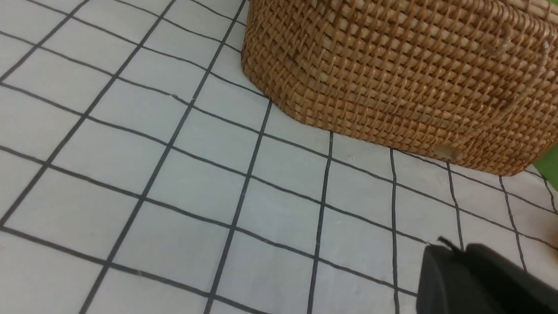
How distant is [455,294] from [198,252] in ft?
0.48

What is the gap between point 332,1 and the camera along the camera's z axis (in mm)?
255

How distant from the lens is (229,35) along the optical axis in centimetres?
35.1

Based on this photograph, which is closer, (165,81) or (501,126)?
(165,81)

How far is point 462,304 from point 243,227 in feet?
0.52

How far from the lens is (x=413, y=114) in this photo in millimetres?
302

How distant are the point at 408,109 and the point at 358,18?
0.248ft

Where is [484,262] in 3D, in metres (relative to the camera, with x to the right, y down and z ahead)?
(0.047, 0.024, 0.103)

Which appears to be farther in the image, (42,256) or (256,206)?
(256,206)

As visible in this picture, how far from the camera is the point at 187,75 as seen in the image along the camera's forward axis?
0.30m

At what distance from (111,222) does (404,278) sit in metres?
0.16

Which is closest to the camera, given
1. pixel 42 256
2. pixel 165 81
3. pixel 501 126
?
pixel 42 256

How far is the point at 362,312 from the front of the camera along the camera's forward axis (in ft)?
0.74

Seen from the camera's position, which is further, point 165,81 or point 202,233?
point 165,81

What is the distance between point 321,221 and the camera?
0.26 metres

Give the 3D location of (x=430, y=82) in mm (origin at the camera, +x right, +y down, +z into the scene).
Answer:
(95, -47, 285)

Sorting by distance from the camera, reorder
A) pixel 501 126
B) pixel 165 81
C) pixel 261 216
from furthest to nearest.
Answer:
pixel 501 126, pixel 165 81, pixel 261 216

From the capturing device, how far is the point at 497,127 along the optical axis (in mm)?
312

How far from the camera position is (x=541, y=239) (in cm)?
31.7

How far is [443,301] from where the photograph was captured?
92mm

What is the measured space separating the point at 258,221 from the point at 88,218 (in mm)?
83

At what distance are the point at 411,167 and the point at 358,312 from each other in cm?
13.0

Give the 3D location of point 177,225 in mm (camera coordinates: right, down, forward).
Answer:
(-50, 34, 222)
